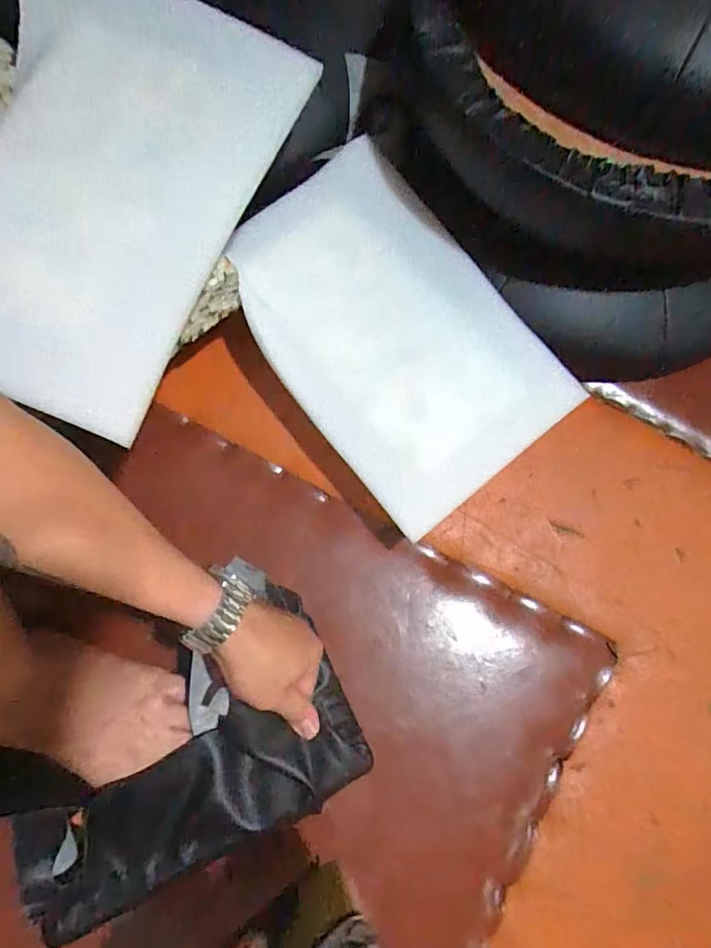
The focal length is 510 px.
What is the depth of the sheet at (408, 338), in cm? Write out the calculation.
Endpoints: (272, 204), (500, 471)
Real size ≈ 37.0 cm
Apparent size = sqrt((500 - 272)^2 + (471 - 204)^2) = 351 px
Depth = focal length * real size / apparent size = 510 * 37.0 / 351 = 53.8 cm
